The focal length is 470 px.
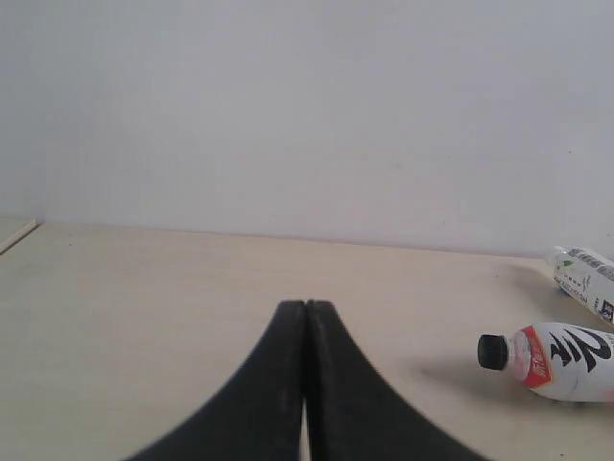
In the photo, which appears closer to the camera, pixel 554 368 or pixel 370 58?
pixel 554 368

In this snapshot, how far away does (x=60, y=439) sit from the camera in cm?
36.3

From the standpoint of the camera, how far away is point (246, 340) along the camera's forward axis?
48.7 centimetres

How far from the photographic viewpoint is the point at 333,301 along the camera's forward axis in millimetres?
568

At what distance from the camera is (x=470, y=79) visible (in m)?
0.609

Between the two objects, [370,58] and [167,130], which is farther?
[167,130]

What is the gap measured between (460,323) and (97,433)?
0.384 m

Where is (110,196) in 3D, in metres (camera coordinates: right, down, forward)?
(-0.287, -0.019, 0.702)

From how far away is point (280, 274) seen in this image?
0.620 meters

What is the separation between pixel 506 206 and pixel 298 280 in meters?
0.329

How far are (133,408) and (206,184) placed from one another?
356 millimetres

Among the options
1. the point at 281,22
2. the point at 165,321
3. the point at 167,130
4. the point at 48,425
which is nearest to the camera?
the point at 48,425

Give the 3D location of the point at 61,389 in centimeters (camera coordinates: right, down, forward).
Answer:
(-20.9, 15.5, 41.1)

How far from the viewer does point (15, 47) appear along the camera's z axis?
1.984ft

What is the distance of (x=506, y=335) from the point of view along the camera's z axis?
529 millimetres

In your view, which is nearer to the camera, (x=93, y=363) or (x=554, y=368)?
(x=554, y=368)

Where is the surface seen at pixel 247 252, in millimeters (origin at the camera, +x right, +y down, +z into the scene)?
(-83, 61, 672)

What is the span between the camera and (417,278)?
0.635 m

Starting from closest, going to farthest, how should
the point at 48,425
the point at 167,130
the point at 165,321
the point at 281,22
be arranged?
the point at 48,425, the point at 165,321, the point at 281,22, the point at 167,130

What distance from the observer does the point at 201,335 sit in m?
0.491

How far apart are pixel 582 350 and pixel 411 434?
1.328 ft

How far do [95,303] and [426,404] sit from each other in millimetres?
365

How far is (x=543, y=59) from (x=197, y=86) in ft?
1.447
